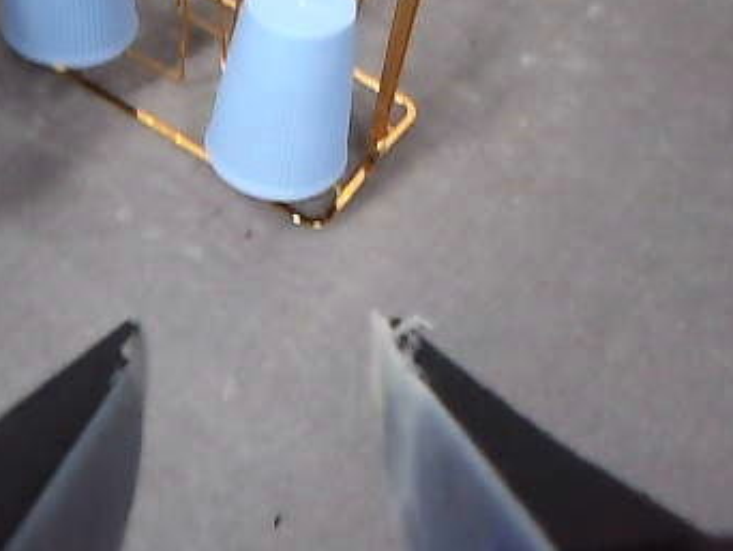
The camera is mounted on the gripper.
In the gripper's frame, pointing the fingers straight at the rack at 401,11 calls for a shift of 65 mm right and 38 mm down.
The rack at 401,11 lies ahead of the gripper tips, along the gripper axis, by 378 mm.
